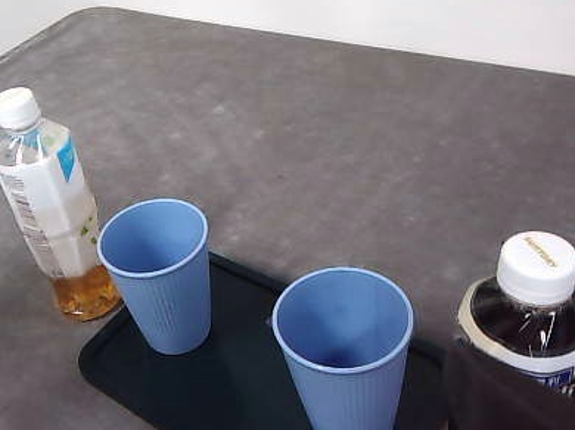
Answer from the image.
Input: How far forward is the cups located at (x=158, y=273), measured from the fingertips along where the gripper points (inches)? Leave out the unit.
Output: 12.2
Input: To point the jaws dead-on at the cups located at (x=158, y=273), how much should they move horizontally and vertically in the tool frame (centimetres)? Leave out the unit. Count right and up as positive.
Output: -3.0, -14.0
